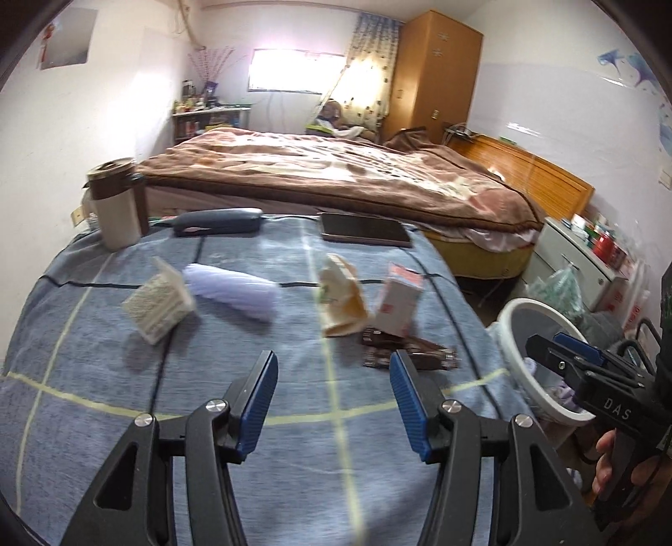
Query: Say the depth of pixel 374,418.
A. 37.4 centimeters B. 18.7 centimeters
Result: B
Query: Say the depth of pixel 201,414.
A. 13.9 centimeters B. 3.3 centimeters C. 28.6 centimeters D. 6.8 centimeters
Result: D
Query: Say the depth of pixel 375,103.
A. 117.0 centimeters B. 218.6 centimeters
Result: B
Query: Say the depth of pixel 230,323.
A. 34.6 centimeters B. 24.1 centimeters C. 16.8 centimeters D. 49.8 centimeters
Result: B
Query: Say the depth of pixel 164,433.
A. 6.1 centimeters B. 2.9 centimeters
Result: A
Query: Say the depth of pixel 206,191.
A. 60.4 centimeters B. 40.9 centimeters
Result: A
